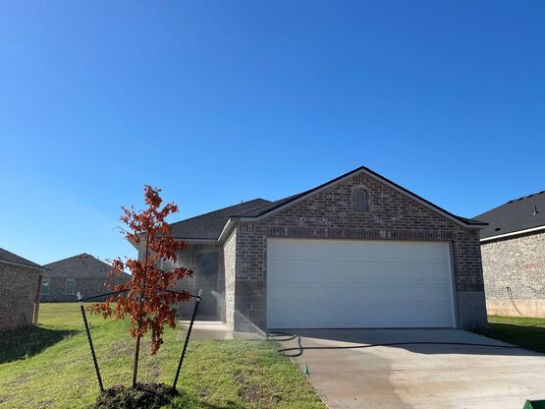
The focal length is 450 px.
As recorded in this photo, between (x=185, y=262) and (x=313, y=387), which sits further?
(x=185, y=262)

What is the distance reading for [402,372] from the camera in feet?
27.4

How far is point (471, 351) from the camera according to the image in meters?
10.3

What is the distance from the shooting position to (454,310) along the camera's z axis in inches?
541

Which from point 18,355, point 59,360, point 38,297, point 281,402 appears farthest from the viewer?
point 38,297

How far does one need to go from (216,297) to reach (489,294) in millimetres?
14388

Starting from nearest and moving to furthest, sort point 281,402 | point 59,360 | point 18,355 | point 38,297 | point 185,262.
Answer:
point 281,402, point 59,360, point 18,355, point 185,262, point 38,297

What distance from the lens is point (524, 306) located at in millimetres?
20608

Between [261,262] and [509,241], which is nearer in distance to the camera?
[261,262]

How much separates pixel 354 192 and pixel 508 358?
20.9ft

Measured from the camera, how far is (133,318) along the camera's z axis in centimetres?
673

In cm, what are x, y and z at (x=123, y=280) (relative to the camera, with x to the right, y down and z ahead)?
(-1603, 819, 4815)

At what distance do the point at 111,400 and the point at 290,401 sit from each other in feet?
8.45

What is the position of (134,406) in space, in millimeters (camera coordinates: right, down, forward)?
(-1948, 2842, 6307)

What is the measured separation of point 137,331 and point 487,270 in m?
21.5

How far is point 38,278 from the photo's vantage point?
24.7 m

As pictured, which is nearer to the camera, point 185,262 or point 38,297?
point 185,262

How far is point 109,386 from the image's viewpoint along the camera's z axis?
748 centimetres

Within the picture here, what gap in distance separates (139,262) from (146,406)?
2087 mm

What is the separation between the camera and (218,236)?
19.0 m

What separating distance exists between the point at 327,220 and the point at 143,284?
25.5ft

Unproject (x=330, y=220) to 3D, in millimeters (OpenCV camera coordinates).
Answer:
(1788, 503, 13703)

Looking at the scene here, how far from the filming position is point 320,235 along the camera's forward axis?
13.5 m
